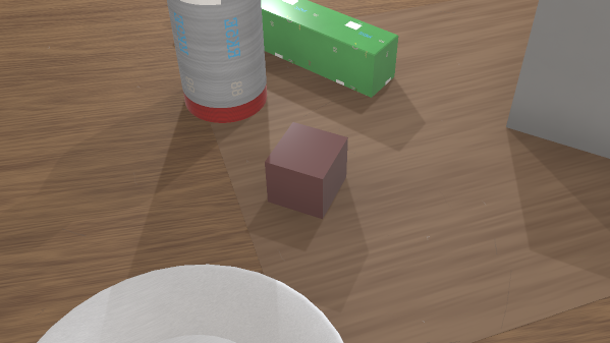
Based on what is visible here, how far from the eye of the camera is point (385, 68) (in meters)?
0.537

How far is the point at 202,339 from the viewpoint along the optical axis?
376 millimetres

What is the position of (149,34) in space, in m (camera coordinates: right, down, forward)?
(-0.142, -0.126, 0.611)

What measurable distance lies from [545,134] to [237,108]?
238 mm

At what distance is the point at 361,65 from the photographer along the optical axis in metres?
0.525

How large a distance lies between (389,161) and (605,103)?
0.521 feet

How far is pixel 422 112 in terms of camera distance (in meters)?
0.525

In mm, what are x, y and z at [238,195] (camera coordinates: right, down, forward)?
(-46, 17, 462)

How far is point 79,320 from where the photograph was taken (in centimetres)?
37.2

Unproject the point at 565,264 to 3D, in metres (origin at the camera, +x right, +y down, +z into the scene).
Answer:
(0.167, 0.059, 0.414)

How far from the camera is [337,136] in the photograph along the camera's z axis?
447 millimetres

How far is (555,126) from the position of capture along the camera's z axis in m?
0.489

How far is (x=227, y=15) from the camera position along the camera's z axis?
0.455 metres

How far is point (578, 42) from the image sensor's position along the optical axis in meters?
0.438
